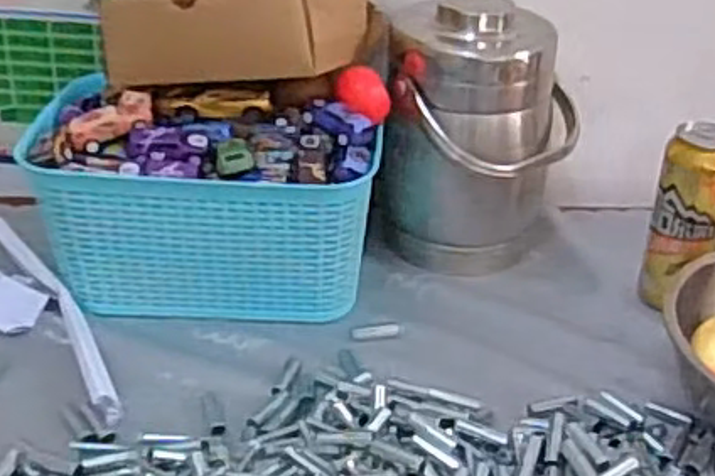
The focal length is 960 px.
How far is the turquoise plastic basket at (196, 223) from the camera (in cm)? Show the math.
Edges: (12, 156), (368, 216)
Physical size ~ 30.5 cm
Size in the image = sqrt((368 - 12)**2 + (216 - 156)**2) = 361 px
Depth = focal length * physical size / size in the image = 960 * 30.5 / 361 = 81.1 cm
